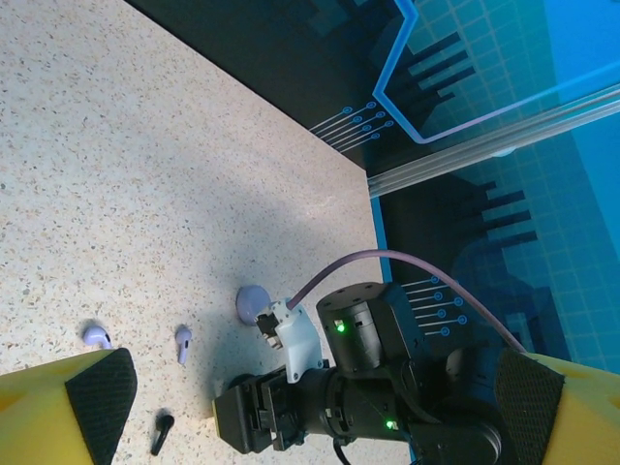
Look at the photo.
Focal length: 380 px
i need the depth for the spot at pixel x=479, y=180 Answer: Estimated at 31.8 in.
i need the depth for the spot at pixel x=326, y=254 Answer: Estimated at 25.8 in.
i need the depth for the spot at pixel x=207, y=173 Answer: Estimated at 18.6 in.
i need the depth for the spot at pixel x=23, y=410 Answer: Estimated at 2.7 in.
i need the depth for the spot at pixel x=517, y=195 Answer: Estimated at 29.7 in.
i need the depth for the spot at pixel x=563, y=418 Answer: Estimated at 2.7 in.
